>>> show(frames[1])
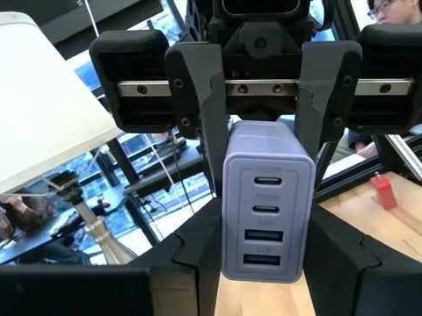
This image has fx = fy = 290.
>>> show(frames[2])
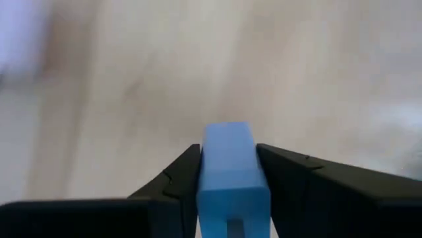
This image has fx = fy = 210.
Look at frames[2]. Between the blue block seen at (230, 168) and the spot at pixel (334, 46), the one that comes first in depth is the blue block seen at (230, 168).
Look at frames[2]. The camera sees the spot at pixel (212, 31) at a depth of 0.157 meters.
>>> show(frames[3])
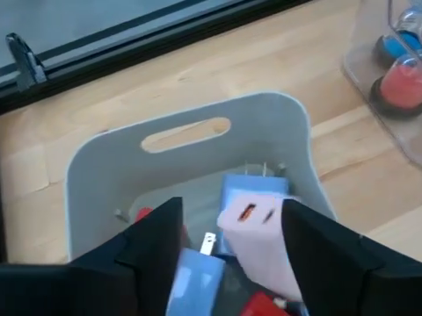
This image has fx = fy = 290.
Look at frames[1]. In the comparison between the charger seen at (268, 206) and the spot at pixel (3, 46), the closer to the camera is the charger seen at (268, 206).
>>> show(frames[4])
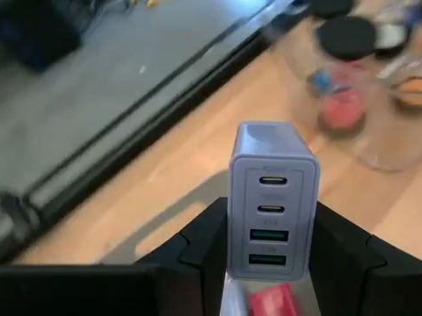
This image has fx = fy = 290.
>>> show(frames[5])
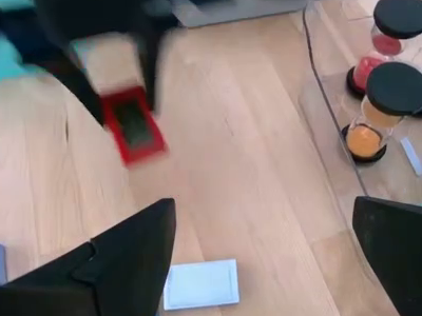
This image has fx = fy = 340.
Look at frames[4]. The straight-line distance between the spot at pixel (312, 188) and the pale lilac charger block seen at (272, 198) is 0.013 meters.
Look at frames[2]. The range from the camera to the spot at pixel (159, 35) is 0.148 meters.
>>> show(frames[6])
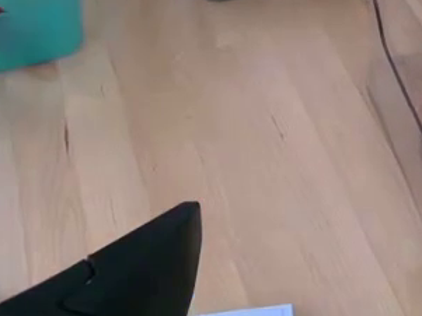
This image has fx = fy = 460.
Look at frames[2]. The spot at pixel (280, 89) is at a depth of 0.183 meters.
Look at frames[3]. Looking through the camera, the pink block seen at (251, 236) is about 0.145 meters away.
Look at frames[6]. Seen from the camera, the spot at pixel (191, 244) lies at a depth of 0.101 meters.
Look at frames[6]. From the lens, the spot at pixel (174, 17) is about 0.433 meters away.
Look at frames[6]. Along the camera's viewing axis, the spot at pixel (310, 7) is 0.409 meters out.
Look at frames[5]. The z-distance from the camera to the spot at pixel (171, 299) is 0.282 meters.
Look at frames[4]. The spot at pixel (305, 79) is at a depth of 0.237 meters.
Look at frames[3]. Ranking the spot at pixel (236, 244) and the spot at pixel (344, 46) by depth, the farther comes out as the spot at pixel (344, 46).
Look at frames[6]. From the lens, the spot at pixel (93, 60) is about 0.427 meters away.
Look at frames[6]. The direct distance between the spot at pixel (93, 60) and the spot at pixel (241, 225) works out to 0.209 meters.
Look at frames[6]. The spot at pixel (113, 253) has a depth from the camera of 0.081 meters.
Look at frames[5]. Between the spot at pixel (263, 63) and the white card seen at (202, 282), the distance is 0.248 meters.
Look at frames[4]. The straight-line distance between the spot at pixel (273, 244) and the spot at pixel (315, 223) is 0.015 meters.
